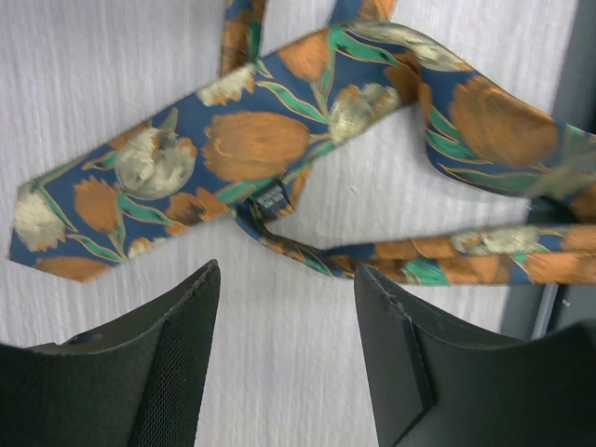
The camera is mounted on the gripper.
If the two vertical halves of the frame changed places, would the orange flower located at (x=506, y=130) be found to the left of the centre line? yes
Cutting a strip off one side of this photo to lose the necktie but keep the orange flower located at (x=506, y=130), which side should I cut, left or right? left
